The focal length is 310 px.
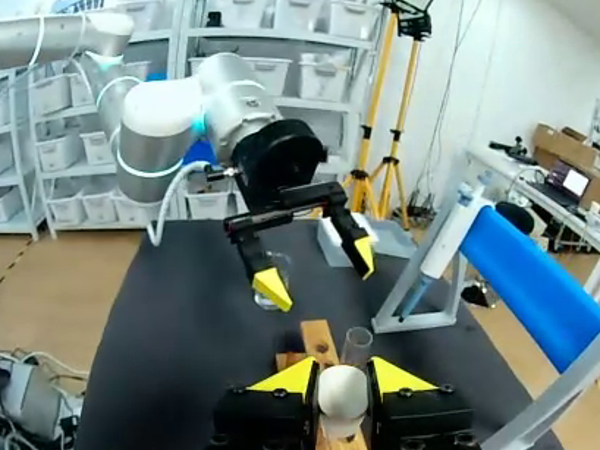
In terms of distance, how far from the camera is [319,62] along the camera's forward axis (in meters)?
1.602

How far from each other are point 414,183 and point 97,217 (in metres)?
2.635

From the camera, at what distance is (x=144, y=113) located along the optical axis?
0.318 meters

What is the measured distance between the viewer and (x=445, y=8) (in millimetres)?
1893

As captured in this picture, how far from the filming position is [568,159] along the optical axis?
230.4 centimetres

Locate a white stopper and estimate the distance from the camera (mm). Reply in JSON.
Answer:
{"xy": [342, 390], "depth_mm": 85}

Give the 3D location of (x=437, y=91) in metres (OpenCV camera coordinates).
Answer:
(1.110, -1.152, 2.248)

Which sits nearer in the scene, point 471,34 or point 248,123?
point 248,123

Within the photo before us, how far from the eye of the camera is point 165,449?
28.4cm

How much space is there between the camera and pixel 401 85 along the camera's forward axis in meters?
2.218

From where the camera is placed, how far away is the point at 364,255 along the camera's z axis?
0.995 ft

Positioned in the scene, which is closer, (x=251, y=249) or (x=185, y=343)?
(x=251, y=249)

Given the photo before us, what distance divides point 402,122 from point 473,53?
1.134m

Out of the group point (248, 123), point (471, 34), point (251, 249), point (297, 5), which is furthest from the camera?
point (471, 34)

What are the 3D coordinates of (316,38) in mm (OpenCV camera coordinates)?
(56, -1090, 1577)

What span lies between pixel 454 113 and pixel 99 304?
9.840ft

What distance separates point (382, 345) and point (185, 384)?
12.48 inches

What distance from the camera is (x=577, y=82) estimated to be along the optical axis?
2.212 meters
